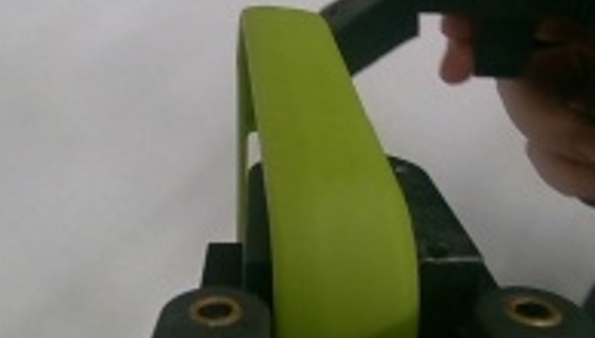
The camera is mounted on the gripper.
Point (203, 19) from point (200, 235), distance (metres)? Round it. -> I'd say 0.13 metres.
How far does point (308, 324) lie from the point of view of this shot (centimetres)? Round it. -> It's 7 centimetres away.
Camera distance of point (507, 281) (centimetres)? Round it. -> Around 36 centimetres.
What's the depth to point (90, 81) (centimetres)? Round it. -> Somewhere near 28 centimetres.
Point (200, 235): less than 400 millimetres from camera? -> yes
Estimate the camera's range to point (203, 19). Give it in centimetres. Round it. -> Depth: 35 centimetres.
